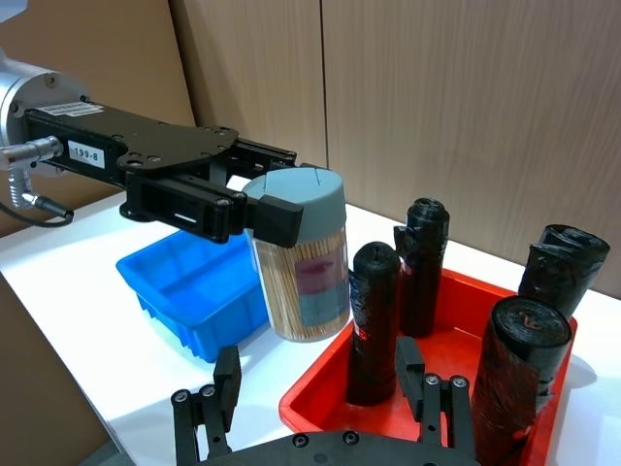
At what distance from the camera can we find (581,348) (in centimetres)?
41.8

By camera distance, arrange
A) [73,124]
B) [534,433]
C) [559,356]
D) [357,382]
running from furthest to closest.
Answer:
[357,382], [534,433], [559,356], [73,124]

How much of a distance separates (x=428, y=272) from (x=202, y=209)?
0.957 ft

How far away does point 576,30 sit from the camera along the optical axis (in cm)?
38.9

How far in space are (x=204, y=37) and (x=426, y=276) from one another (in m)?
0.69

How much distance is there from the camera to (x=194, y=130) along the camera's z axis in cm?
21.3

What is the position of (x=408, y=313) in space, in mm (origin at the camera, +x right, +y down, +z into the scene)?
(111, 88, 423)

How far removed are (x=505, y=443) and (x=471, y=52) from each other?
424 millimetres

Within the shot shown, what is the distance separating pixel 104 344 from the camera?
18.08 inches

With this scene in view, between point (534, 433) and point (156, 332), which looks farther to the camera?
point (156, 332)

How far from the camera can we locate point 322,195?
0.17 m

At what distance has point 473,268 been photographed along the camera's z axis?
546 mm

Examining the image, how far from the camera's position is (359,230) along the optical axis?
647 millimetres

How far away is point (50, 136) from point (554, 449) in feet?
1.44

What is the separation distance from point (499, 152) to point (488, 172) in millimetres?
31

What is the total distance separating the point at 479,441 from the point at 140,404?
0.32 m

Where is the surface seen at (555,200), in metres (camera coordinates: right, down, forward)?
(0.309, -0.041, 0.474)

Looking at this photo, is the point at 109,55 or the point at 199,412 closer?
the point at 199,412

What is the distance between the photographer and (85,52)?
703 millimetres

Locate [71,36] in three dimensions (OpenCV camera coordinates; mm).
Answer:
(-426, -353, 678)

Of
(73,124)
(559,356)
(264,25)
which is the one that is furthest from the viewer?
(264,25)

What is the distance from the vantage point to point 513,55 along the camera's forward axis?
1.432 ft

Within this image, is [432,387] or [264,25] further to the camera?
[264,25]
